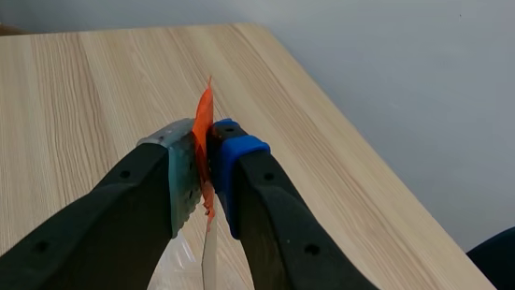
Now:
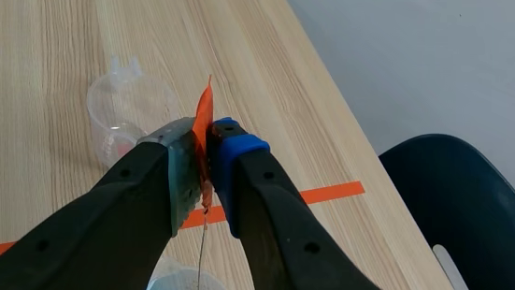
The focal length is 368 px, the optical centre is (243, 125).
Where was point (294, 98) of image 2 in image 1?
[359, 209]
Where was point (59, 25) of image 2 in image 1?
[78, 184]
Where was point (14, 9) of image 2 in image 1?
[25, 176]
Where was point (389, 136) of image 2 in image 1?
[439, 189]
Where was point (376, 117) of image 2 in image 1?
[422, 173]
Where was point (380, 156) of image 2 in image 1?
[468, 252]
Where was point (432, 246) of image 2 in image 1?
out of view
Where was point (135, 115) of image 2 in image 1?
[187, 289]
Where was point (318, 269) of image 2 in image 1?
on the gripper
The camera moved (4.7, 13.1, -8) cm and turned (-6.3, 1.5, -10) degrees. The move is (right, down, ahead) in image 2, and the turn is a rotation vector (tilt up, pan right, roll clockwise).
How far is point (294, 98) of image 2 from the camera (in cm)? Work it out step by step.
In image 1: (359, 209)
Lens distortion: small
Without the rotation = (359, 209) rotated by (6.3, -1.5, 10) degrees = (334, 184)
Parallax in y = 184 - 98 = 86 px
Pixels from centre = 184 - 125 = 59 px
Depth = (focal length · move down - pixels from centre · move ahead) / parallax = (368 · 13.1 - 59 · (-8)) / 86 = (4820.8 - (-472)) / 86 = 5292.8 / 86 = 61.5 cm
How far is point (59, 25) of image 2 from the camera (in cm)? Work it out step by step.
In image 1: (78, 184)
Lens distortion: small
Without the rotation = (78, 184) rotated by (6.3, -1.5, 10) degrees = (63, 113)
Parallax in y = 113 - 25 = 88 px
Pixels from centre = 113 - 125 = -12 px
Depth = (focal length · move down - pixels from centre · move ahead) / parallax = (368 · 13.1 - (-12) · (-8)) / 88 = (4820.8 - 96) / 88 = 4724.8 / 88 = 53.7 cm
